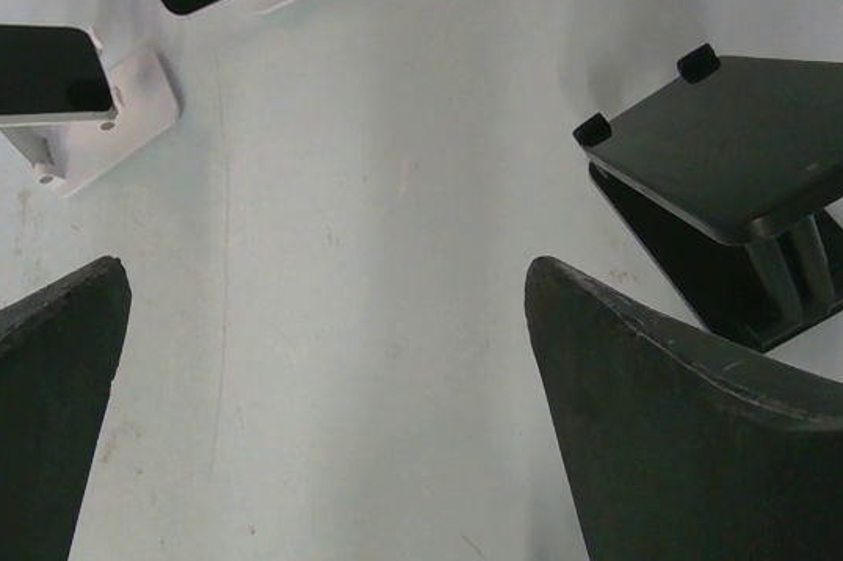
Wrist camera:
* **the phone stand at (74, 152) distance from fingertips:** 0.36 m
